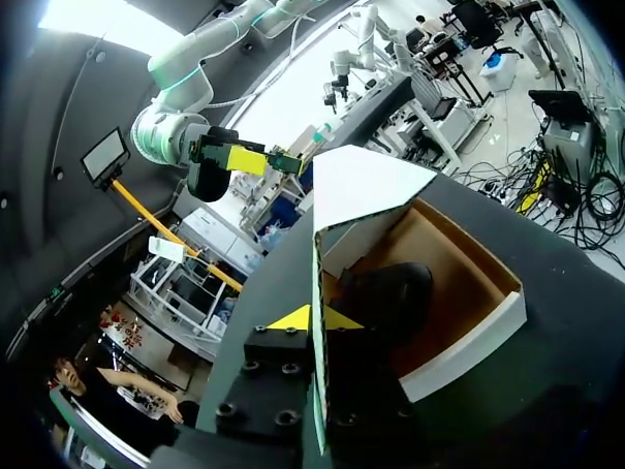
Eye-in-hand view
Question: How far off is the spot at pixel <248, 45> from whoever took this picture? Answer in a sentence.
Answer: Looking through the camera, the spot at pixel <248, 45> is about 122.7 inches away.

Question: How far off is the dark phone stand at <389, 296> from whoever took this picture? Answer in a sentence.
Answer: The estimated depth of the dark phone stand at <389, 296> from the camera is 6.5 inches.

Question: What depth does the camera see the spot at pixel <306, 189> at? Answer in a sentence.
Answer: The camera's distance to the spot at pixel <306, 189> comes out to 176.6 inches.

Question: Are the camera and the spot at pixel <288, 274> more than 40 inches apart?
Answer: No.

